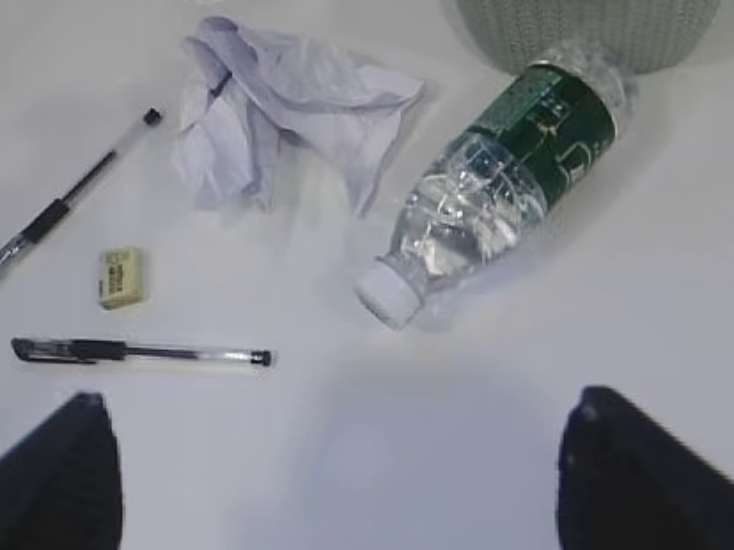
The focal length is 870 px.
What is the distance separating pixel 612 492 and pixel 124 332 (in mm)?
415

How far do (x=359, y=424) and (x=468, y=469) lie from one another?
5.7cm

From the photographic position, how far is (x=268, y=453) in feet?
1.418

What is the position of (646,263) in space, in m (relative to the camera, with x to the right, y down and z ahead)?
(0.138, -0.006, 0.438)

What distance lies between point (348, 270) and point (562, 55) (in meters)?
0.157

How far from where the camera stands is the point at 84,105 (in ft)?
1.889

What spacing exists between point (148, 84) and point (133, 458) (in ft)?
0.837

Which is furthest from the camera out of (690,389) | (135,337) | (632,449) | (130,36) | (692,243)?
(130,36)

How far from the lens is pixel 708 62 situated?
19.19 inches

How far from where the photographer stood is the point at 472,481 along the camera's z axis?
1.329 ft

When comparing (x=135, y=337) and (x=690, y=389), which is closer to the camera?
(x=690, y=389)

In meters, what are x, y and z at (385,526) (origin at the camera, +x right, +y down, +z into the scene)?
(0.008, 0.114, 0.404)

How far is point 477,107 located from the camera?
505 mm

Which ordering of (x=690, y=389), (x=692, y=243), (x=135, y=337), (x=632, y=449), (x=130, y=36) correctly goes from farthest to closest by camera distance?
(x=130, y=36), (x=135, y=337), (x=692, y=243), (x=690, y=389), (x=632, y=449)

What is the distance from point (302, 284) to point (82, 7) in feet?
1.002

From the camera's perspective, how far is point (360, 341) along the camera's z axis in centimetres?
45.0

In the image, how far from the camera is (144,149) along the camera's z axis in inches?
21.45

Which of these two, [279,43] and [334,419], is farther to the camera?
[279,43]

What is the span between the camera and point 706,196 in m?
0.449

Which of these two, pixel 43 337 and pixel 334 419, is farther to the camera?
pixel 43 337

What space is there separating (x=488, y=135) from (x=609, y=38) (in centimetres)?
9.3

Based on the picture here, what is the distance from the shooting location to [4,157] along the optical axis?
56.7cm

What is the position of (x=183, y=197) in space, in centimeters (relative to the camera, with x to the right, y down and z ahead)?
(-11.1, -4.6, 52.0)
